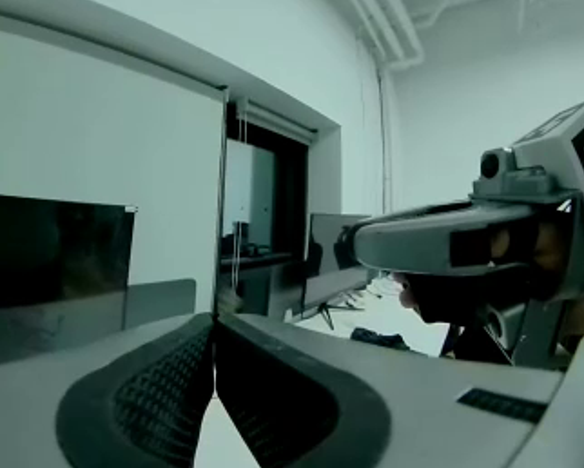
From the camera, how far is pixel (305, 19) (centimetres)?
Pixel (305, 19) sits about 155.6 centimetres away.
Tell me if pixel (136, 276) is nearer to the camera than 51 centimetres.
No
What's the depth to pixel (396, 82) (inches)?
112.9 inches from the camera.
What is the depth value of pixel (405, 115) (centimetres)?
It's about 287.8 centimetres away.
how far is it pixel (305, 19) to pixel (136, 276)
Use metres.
The distance is about 1.885 metres.
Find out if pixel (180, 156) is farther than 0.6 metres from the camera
Yes
